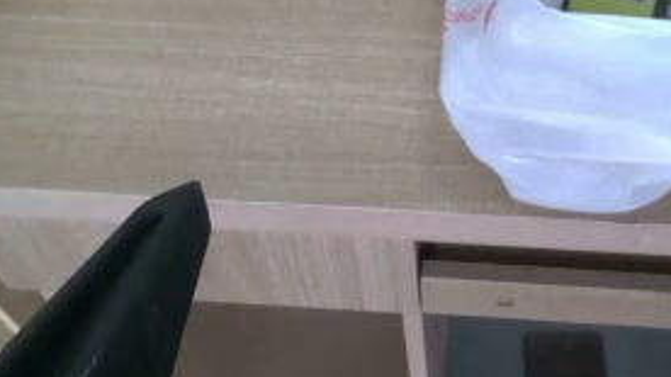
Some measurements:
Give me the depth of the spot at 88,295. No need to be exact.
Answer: 4 inches.
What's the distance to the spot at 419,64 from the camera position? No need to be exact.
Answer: 18 inches.
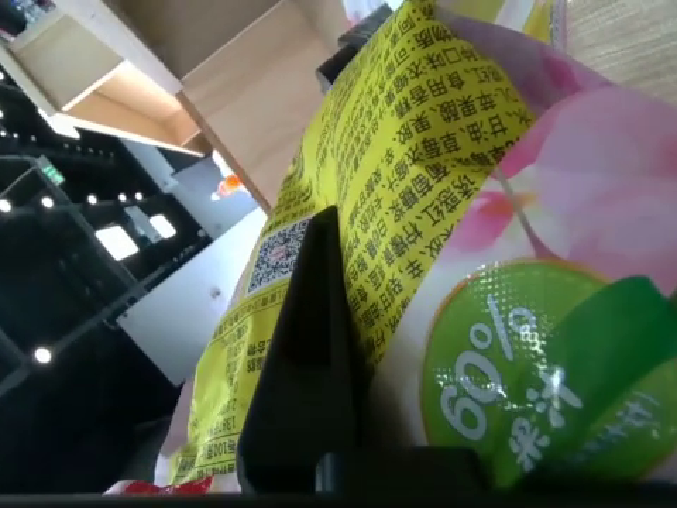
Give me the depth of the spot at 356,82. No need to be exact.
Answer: 4 inches.
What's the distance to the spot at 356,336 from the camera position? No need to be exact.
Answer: 3 inches.
